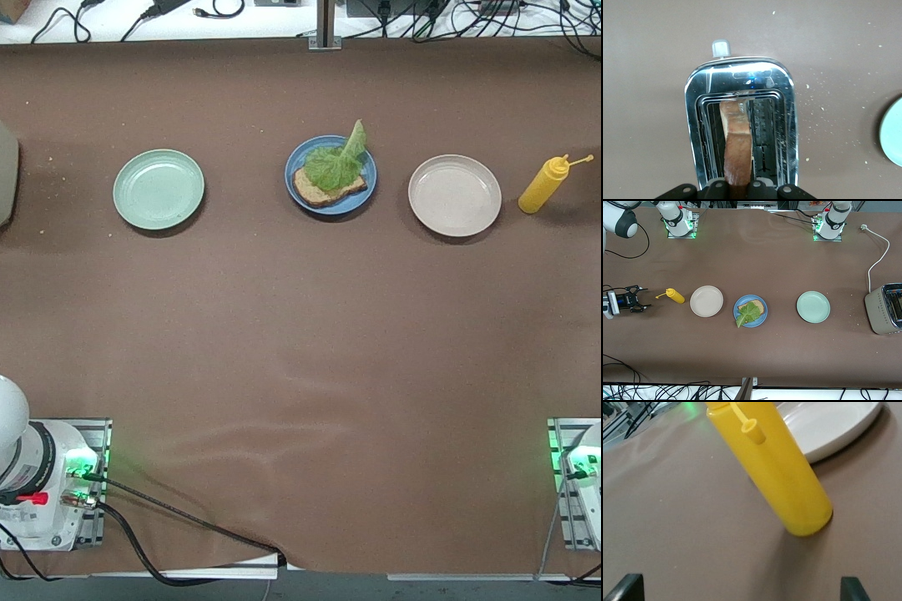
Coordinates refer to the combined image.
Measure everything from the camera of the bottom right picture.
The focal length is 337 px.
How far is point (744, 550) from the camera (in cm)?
32.0
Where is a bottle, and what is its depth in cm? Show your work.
Position in the image: (765, 460)
Edge pixels: (733, 451), (783, 418)
Apparent span = √((783 - 733)² + (451 - 418)²) = 60 px
Physical span ≈ 4.7 cm
Depth = focal length · physical span / apparent span = 337 · 4.7 / 60 = 26.4 cm
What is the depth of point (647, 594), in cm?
34.2
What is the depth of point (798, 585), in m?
0.252
